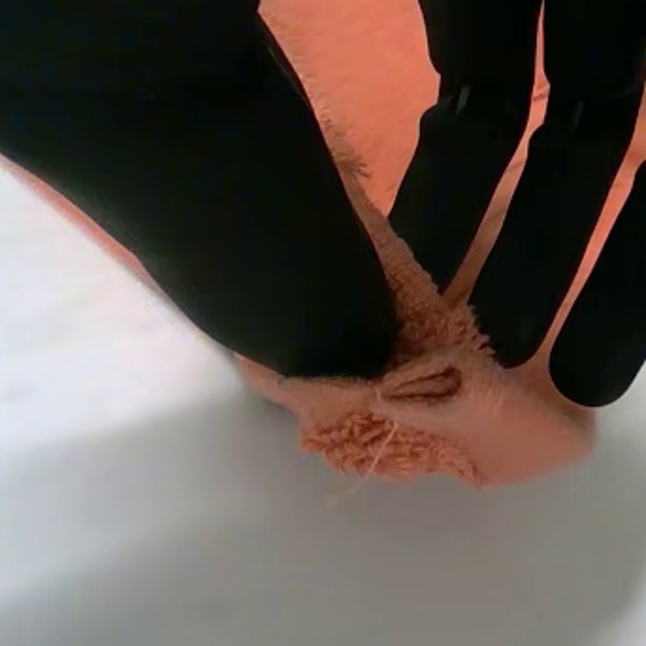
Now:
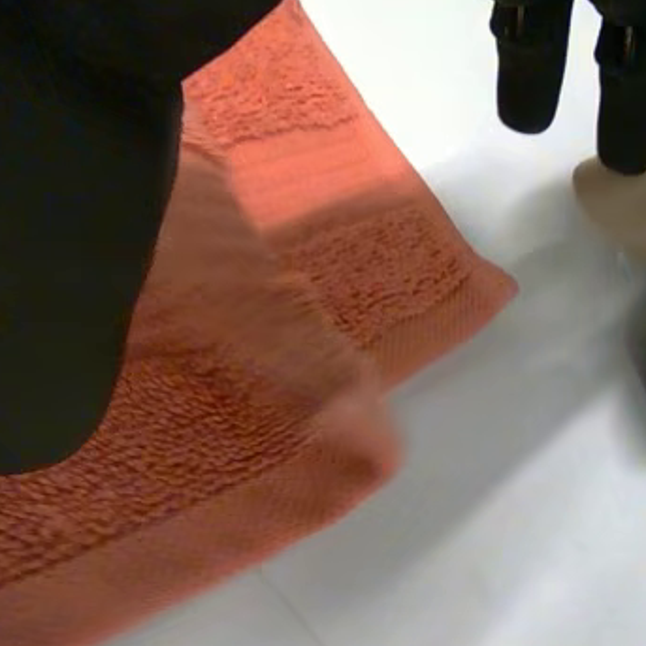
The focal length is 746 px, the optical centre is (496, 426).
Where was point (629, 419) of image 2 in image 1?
out of view
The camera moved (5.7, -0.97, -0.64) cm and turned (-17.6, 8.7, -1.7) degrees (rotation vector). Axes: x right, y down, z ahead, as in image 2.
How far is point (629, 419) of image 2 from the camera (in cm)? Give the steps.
Same point in image 1: out of view, so can't triangulate
Estimated depth ≈ 23.3 cm
